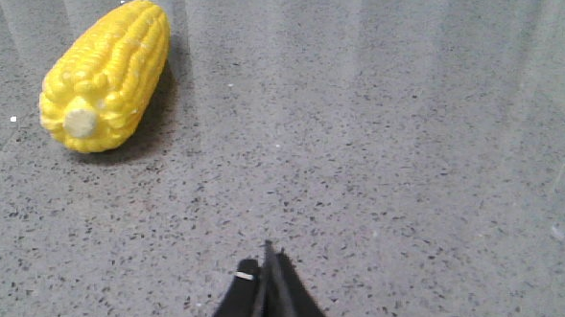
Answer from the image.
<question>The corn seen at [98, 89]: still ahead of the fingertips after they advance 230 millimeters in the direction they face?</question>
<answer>no</answer>
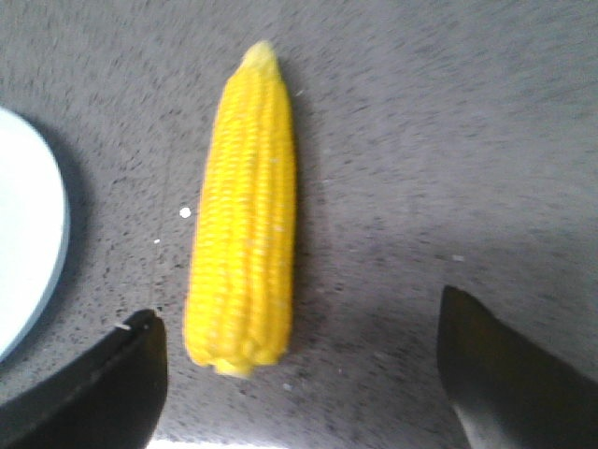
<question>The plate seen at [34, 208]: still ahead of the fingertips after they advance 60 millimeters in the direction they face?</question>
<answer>yes</answer>
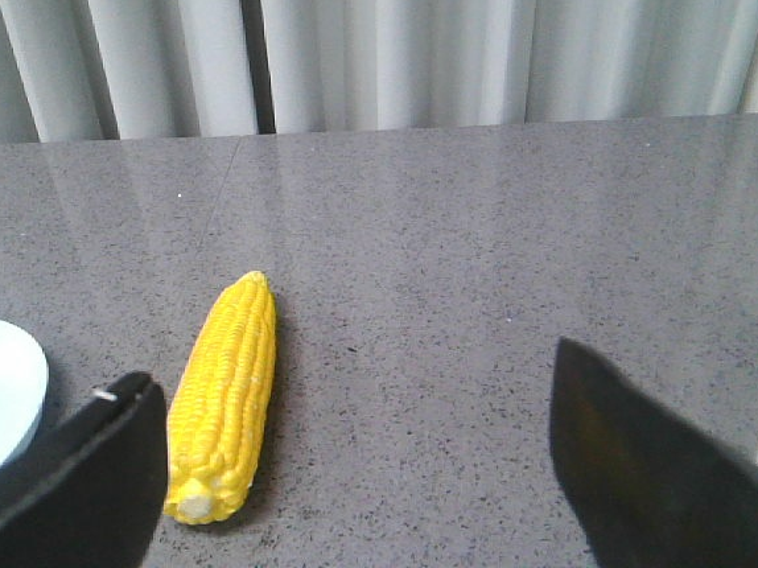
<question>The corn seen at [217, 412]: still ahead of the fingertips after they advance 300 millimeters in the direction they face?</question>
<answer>no</answer>
